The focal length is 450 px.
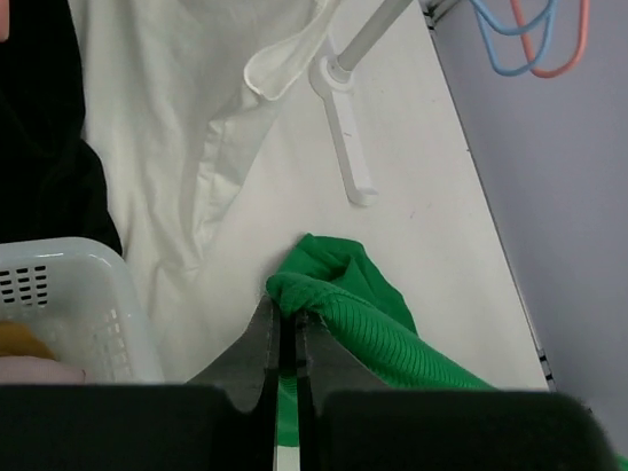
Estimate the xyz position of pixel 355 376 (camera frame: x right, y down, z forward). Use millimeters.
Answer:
(8, 26, 83)

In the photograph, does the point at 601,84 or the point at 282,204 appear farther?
the point at 601,84

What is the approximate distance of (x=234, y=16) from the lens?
12.25 inches

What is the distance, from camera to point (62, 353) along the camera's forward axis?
343 mm

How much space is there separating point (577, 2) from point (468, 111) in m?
0.220

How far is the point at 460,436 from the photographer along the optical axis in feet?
0.107

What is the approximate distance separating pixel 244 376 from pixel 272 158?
468 millimetres

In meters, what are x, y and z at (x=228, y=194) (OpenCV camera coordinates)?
(-0.077, -0.037, 0.403)

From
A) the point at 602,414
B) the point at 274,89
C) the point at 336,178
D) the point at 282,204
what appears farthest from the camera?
the point at 602,414

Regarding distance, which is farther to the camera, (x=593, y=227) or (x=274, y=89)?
(x=593, y=227)

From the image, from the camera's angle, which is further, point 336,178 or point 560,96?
point 560,96

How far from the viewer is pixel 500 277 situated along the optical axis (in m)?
0.691

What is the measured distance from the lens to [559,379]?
2.419 feet

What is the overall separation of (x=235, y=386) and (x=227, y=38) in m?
0.300

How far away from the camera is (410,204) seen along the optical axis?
636 mm

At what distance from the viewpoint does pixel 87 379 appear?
305 mm

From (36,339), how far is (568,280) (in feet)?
2.382

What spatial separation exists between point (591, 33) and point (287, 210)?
52.1cm

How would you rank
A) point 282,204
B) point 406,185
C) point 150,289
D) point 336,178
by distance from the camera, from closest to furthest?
1. point 150,289
2. point 282,204
3. point 336,178
4. point 406,185

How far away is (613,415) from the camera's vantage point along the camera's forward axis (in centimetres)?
67.8

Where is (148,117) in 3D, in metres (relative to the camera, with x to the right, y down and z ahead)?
(-0.143, -0.102, 0.383)

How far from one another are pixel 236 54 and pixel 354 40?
26.9cm

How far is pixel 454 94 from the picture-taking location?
0.853 m
